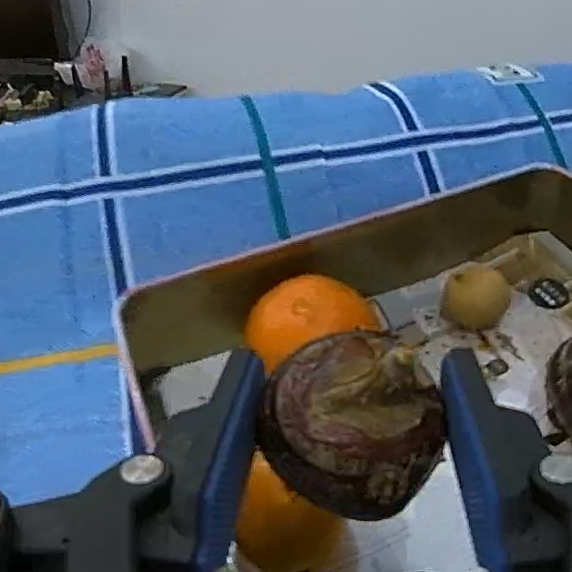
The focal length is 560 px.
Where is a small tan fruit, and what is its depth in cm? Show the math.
Position in the image: (477, 299)
Edges: (457, 328), (492, 267)
Apparent size = √((492 − 457)² + (328 − 267)²) = 70 px
Real size ≈ 2.8 cm
Distance from the camera = focal length × real size ÷ apparent size = 560 × 2.8 ÷ 70 = 22.4 cm
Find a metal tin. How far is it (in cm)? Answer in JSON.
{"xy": [331, 240], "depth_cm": 20.9}
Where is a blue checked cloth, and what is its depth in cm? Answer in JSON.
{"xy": [22, 240], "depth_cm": 22.9}
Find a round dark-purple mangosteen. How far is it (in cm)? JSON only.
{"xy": [354, 426], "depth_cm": 10.0}
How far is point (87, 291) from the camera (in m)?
0.229
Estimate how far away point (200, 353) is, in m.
0.205
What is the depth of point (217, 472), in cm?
7.9
